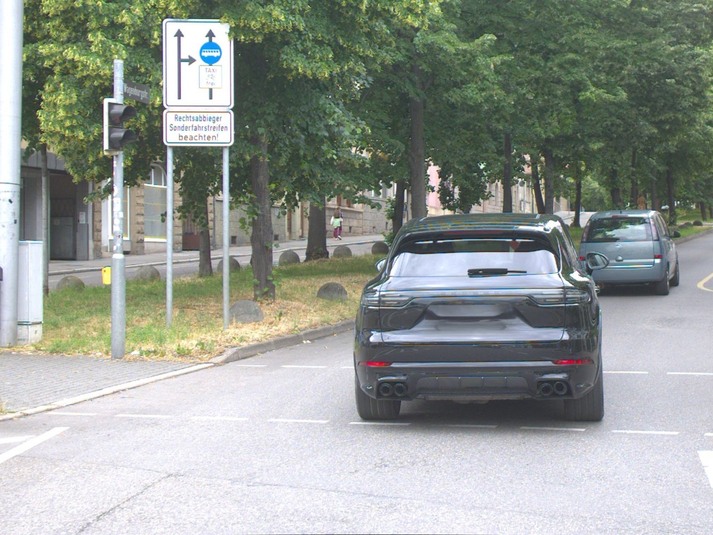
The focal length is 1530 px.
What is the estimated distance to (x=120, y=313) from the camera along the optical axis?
834 inches

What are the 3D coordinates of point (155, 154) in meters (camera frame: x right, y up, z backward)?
(-2.74, 1.52, -20.79)

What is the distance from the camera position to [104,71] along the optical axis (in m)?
19.4

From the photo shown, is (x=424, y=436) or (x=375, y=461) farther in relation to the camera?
(x=424, y=436)

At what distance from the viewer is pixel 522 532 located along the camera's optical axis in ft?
26.5

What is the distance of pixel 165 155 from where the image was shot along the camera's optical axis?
20.9m

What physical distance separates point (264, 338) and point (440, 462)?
8.48 m

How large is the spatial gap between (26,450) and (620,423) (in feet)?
15.5

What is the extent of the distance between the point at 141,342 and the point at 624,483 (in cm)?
974

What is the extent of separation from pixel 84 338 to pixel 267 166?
4086 millimetres

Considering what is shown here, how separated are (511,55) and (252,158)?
7976 mm

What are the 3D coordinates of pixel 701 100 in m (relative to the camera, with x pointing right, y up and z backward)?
(11.57, 5.56, -51.23)

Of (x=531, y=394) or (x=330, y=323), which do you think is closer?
(x=531, y=394)

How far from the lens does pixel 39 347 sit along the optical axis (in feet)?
61.0

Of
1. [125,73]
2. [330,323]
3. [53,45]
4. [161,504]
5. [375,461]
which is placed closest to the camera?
[161,504]

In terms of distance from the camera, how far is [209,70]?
19.4m

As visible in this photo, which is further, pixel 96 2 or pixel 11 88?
pixel 11 88

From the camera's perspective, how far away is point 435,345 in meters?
11.2

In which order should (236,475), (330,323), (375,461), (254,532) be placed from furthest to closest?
(330,323)
(375,461)
(236,475)
(254,532)

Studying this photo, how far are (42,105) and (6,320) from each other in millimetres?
5607

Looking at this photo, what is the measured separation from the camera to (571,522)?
27.5 ft

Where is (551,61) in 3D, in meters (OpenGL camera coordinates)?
(3.85, 4.05, -30.22)

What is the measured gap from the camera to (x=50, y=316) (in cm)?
1896
